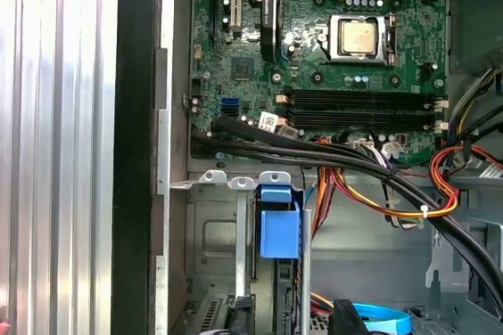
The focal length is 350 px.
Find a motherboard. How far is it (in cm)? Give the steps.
Pixel: (314, 45)
Endpoints: (192, 54), (444, 59)
Span in pixels = √((444 - 192)² + (59 - 54)²) = 252 px
True span ≈ 24.3 cm
Depth = focal length × true span / span in pixels = 350 × 24.3 / 252 = 33.8 cm
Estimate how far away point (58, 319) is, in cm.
34.7
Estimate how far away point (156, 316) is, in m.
0.182
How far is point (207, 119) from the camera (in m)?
0.331
